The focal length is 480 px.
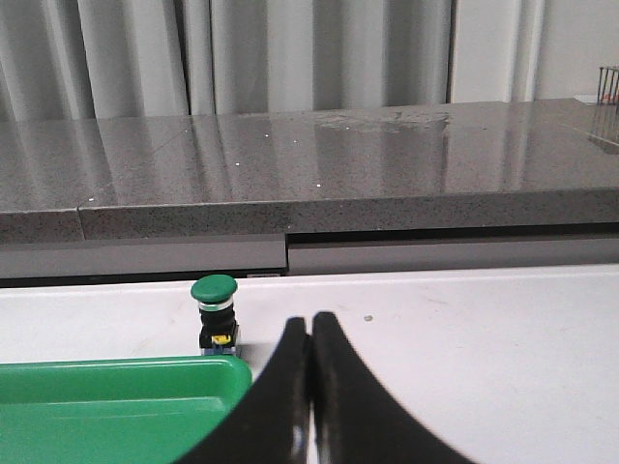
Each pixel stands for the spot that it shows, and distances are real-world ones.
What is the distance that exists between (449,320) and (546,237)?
0.178m

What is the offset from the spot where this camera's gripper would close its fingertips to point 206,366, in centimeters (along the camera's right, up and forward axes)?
(-8.3, -8.5, 26.7)

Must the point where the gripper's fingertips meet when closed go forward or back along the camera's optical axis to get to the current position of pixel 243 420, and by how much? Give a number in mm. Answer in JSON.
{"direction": "back", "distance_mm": 45}

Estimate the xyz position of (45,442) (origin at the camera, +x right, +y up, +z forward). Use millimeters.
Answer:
(-191, -162, 351)

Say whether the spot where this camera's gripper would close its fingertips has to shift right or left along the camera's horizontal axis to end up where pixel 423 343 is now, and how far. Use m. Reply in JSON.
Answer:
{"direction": "right", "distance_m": 0.104}

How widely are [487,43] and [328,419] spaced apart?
1.149 meters

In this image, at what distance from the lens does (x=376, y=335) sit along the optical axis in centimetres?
45.1

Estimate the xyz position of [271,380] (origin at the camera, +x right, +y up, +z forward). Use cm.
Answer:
(-0.6, -2.8, 8.3)

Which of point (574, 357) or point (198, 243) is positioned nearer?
point (574, 357)

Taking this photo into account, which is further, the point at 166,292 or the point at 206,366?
the point at 166,292

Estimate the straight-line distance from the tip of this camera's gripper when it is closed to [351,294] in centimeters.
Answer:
41.3

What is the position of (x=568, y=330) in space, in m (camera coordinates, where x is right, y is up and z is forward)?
(0.243, -0.101, 0.446)

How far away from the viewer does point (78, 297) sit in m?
0.547

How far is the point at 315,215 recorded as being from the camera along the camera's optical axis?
52.9 centimetres

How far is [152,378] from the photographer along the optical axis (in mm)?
384

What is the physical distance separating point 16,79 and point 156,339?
3.094ft

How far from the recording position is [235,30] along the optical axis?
3.511 ft

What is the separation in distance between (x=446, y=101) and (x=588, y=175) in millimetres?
609

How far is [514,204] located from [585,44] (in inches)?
30.25

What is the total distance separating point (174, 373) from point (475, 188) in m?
0.365

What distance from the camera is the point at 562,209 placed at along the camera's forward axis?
0.521m

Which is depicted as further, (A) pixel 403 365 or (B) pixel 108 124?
(B) pixel 108 124

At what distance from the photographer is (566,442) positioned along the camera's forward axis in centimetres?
33.0

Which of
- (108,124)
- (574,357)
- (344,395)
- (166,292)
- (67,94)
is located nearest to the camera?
(344,395)

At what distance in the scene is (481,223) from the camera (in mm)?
529

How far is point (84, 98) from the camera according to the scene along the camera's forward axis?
1.128 m

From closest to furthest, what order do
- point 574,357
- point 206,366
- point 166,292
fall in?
1. point 206,366
2. point 574,357
3. point 166,292
